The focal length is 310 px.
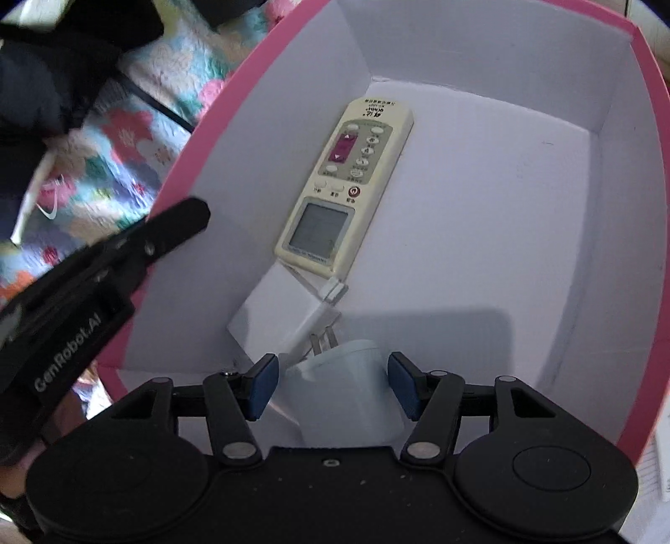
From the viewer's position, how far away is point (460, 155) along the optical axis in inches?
7.01

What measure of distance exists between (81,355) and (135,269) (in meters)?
0.044

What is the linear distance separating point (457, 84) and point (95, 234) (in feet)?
2.697

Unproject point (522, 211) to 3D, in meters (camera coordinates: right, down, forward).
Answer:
(0.113, -0.047, 0.156)

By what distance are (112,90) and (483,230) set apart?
0.729m

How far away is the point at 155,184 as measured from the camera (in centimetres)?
64.2

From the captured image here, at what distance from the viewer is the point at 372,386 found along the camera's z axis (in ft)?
0.412

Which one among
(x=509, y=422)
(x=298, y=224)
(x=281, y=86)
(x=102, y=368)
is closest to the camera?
(x=509, y=422)

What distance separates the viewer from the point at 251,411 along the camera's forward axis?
3.80 inches

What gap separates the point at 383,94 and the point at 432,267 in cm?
14.9

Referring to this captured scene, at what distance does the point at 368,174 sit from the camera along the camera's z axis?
7.18 inches

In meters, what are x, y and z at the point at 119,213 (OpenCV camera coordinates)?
(-0.538, -0.194, 0.642)

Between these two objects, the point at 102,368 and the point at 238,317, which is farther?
the point at 238,317

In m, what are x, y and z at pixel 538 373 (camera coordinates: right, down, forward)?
(0.109, 0.044, 0.134)

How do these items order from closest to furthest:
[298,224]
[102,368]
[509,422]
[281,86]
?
1. [509,422]
2. [102,368]
3. [281,86]
4. [298,224]

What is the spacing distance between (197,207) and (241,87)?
70 mm

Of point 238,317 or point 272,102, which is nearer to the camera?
point 272,102

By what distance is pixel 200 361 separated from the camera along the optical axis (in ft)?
0.600

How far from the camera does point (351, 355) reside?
0.126 metres

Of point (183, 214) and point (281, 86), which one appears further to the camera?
point (281, 86)

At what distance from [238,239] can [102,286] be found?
0.104 m

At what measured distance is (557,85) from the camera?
0.133 m

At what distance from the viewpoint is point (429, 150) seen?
0.614 feet
